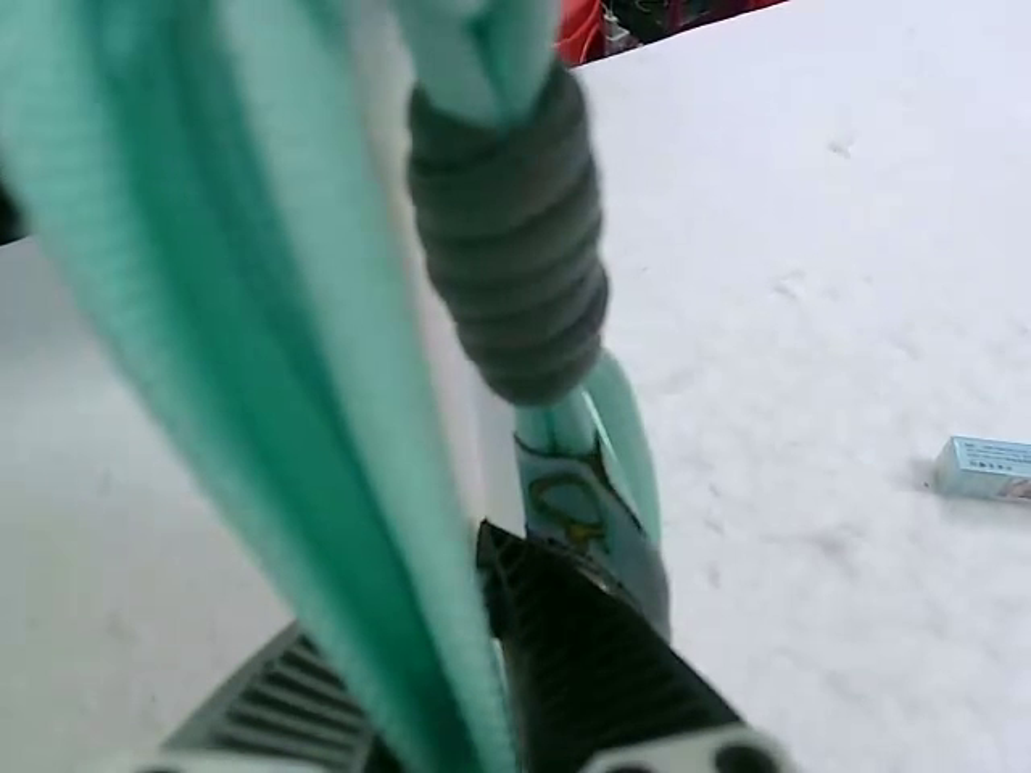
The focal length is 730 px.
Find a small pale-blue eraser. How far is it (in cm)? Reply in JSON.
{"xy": [983, 467], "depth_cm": 25.6}
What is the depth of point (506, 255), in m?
0.09
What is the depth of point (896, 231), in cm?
36.1
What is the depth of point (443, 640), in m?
0.09
